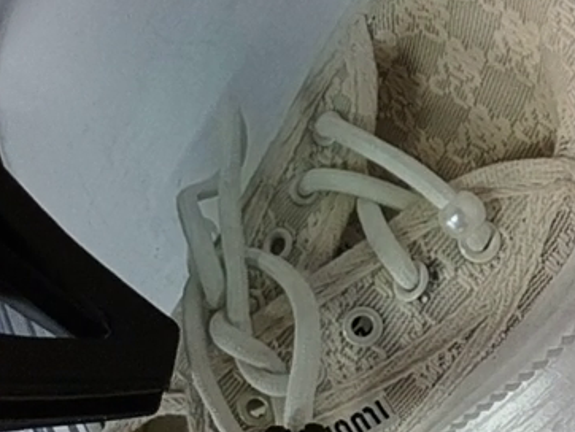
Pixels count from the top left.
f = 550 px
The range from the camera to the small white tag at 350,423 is 0.117 m.
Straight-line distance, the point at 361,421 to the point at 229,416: 0.030 m.
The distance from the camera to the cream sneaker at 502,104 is 0.120 m.
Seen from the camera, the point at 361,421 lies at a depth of 0.116 m.
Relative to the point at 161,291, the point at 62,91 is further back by 0.076 m.
